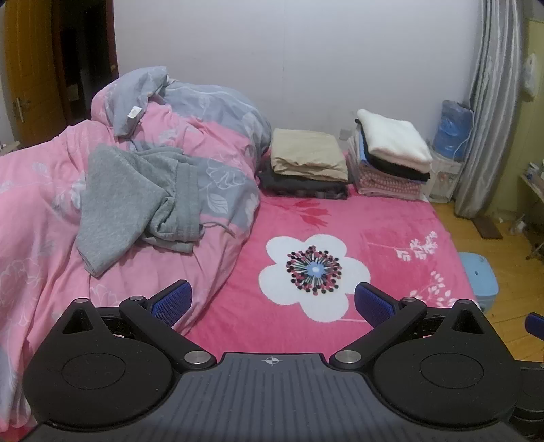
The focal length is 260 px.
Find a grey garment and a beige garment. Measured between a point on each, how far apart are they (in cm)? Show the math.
Grey garment: at (144, 195), depth ~ 43.3 cm
Beige garment: at (308, 154), depth ~ 75.0 cm
Difference across the image ~ 38.4 cm
Depth difference = 75.0 - 43.3 = 31.7 cm
Straight-line distance = sqrt(difference across the image**2 + depth difference**2) = sqrt(38.4**2 + 31.7**2) = 49.8 cm
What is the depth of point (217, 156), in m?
0.594
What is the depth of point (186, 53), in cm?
132.0
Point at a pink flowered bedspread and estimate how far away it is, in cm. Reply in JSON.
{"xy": [286, 298], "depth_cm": 51.2}
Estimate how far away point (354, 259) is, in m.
0.591
